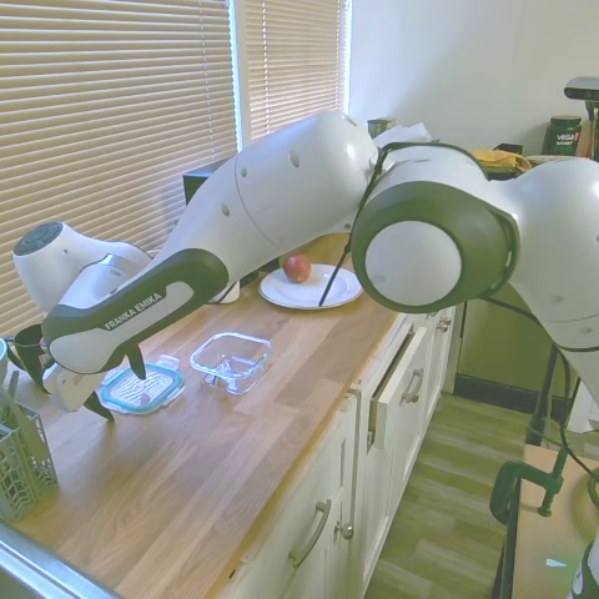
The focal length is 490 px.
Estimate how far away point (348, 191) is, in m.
0.426
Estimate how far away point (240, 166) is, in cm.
46.3
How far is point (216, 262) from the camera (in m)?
0.477
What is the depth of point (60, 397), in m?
0.702
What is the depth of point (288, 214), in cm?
44.5
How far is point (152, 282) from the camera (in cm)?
48.9
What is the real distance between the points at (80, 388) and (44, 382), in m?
0.060
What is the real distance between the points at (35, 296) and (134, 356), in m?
0.237
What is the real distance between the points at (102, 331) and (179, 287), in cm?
11.1
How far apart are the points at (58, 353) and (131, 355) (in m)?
0.272
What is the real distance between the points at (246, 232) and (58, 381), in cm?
38.5
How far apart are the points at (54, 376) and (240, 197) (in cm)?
40.4
